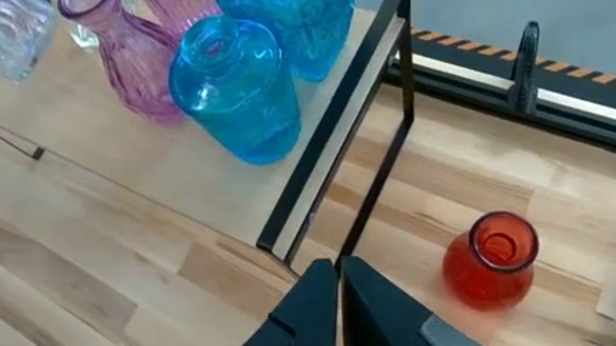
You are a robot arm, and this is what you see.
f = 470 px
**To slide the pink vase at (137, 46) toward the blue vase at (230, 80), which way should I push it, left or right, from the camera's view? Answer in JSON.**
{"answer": "right"}

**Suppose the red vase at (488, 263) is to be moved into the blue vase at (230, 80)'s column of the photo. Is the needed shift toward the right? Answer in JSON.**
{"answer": "no"}

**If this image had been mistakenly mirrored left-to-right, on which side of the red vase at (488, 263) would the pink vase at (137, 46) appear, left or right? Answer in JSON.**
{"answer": "right"}

